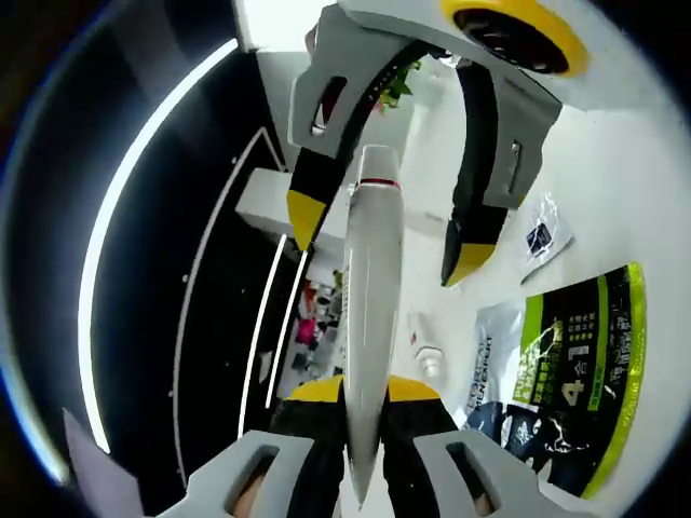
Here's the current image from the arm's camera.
Which is the more distant of the point at x=444, y=326 and the point at x=370, y=140?
(1) the point at x=444, y=326 (2) the point at x=370, y=140
Answer:
2
Who is nearer to the camera, the point at x=400, y=125 or the point at x=434, y=189?
(1) the point at x=400, y=125 (2) the point at x=434, y=189
Answer:
2
What's the camera's distance to the point at x=279, y=201?
(1) 0.81 m (2) 1.84 m (3) 2.77 m (4) 1.22 m
Answer:
3
Does the point at x=241, y=179 or the point at x=441, y=357 sit farther from the camera?
(1) the point at x=241, y=179 (2) the point at x=441, y=357
Answer:
1
Roughly how far is the point at x=370, y=140 from the point at x=400, y=125 in the actual scene?
(1) 0.25 m (2) 0.54 m
Answer:
2
